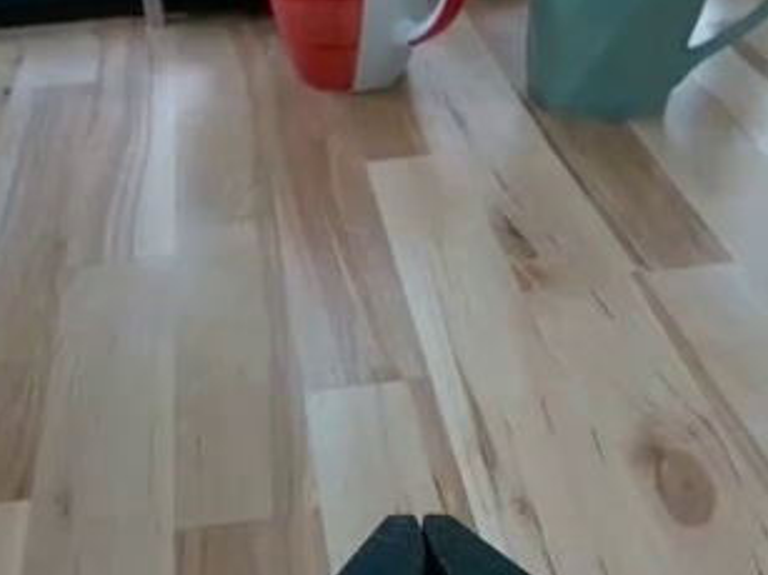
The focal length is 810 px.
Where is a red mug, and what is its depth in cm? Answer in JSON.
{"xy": [356, 16], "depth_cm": 38.5}
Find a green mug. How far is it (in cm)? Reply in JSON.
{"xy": [616, 3], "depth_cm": 35.3}
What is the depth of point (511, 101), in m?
0.41
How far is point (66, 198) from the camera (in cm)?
36.2
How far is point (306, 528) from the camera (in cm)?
23.8
